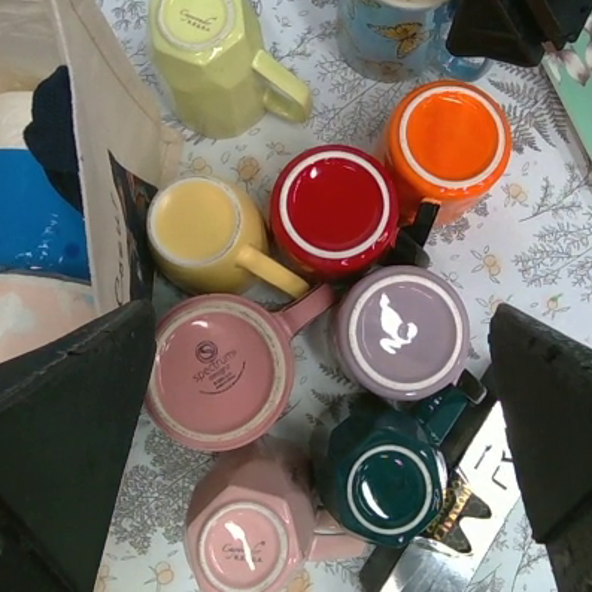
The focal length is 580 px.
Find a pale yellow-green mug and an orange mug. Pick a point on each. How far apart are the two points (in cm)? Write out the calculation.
Pale yellow-green mug: at (225, 81), depth: about 37.7 cm
Orange mug: at (448, 145), depth: about 38.0 cm
Difference in the image plane: about 15.0 cm
Depth difference = 38.0 - 37.7 = 0.3 cm
Distance = sqrt(difference in the image plane^2 + depth difference^2) = sqrt(15.0^2 + 0.3^2) = 15.0 cm
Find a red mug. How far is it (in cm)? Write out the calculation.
Position in the image: (334, 211)
Edge pixels: (336, 145), (357, 273)
Apparent size = sqrt((357 - 336)^2 + (273 - 145)^2) = 130 px
True size: about 8.3 cm
Depth = focal length * true size / apparent size = 580 * 8.3 / 130 = 37.0 cm
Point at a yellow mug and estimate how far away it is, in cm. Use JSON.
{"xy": [206, 225], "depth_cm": 34.4}
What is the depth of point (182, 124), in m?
0.458
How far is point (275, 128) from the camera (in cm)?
46.3
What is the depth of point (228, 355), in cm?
32.2
